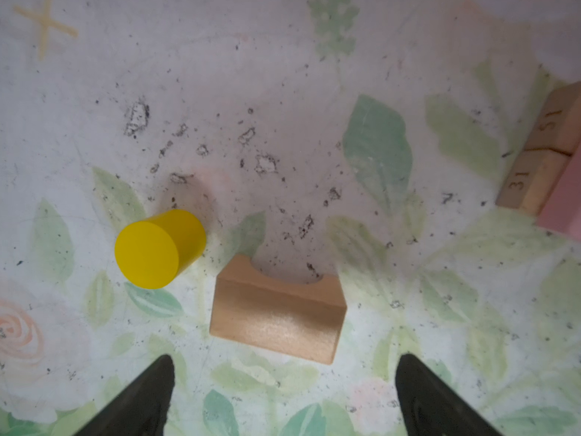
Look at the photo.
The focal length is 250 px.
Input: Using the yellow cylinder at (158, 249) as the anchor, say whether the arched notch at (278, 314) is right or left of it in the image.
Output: right
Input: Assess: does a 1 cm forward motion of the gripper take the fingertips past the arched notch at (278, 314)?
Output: no
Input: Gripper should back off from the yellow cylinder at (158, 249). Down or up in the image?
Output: down
